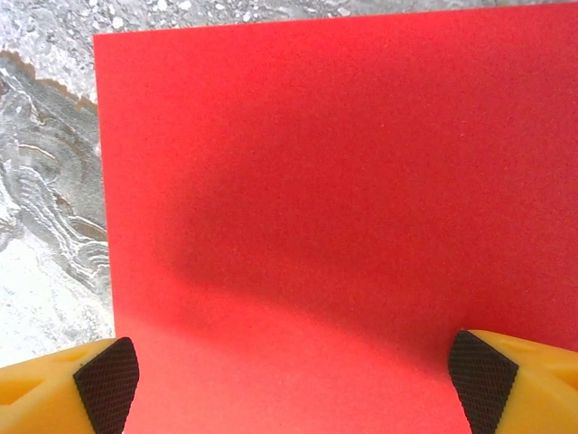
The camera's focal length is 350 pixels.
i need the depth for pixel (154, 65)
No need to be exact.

98 mm

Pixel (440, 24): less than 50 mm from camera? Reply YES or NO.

NO

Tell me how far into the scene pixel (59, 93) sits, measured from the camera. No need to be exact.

106 mm

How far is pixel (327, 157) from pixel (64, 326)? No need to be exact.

107 mm

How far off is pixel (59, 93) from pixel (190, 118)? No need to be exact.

44 mm

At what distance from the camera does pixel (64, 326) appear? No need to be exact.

121 mm

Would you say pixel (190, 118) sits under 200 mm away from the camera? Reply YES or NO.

YES

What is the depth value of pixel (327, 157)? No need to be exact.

92 mm

